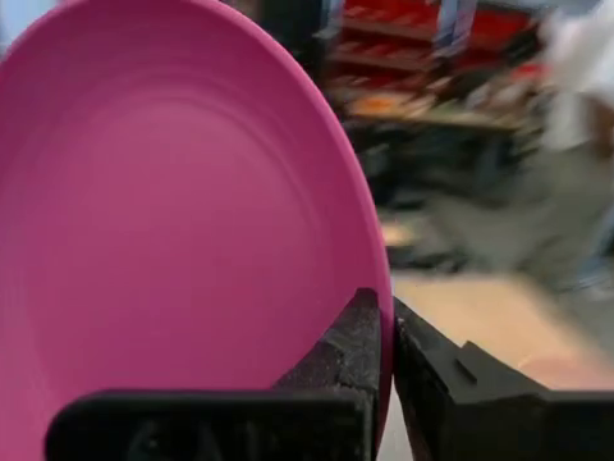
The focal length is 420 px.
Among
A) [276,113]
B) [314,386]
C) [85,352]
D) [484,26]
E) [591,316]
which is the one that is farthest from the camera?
[484,26]

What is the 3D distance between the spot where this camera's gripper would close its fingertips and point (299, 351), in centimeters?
3.3

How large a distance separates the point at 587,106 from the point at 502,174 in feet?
8.45

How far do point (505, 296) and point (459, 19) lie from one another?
357.9 centimetres

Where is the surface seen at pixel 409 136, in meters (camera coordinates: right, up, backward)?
(0.744, 0.676, -2.940)

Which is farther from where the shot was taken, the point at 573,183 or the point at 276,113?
the point at 573,183

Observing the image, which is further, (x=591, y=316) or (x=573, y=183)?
(x=591, y=316)

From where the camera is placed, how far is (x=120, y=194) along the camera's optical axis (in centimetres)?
15.4

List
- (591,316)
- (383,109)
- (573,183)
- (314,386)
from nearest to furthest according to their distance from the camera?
(314,386)
(573,183)
(591,316)
(383,109)

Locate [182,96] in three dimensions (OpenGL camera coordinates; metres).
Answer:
(-0.042, 0.045, -0.143)

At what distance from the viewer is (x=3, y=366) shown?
0.16 meters

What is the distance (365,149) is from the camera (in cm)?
276.0

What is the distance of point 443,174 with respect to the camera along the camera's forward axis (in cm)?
342.9

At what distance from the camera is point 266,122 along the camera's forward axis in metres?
0.13

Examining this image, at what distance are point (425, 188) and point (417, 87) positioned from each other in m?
0.79

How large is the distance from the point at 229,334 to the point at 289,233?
4.0 cm

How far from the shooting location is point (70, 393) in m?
0.16

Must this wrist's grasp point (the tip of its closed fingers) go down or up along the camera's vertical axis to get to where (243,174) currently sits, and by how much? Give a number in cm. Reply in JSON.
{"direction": "up", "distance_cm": 3.7}

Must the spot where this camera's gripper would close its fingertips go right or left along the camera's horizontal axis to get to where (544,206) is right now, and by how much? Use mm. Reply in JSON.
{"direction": "right", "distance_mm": 801}

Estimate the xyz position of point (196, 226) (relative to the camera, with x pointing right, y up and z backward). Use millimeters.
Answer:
(-37, 2, -143)

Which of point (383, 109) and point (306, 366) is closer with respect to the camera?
point (306, 366)

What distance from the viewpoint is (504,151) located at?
3.38m

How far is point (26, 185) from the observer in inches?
6.56

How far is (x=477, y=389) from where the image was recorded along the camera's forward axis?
0.185 ft

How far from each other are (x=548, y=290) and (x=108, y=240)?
1.66m

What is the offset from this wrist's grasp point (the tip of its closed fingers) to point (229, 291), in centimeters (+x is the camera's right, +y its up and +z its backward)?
(-4.3, -0.1, -3.0)

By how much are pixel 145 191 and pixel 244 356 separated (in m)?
0.07
